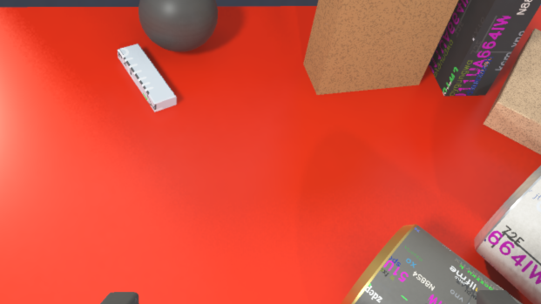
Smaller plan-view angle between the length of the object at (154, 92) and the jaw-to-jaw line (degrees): 54
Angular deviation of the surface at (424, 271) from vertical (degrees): 89
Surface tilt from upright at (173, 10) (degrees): 40
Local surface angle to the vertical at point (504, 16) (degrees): 0
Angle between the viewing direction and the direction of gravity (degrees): 39
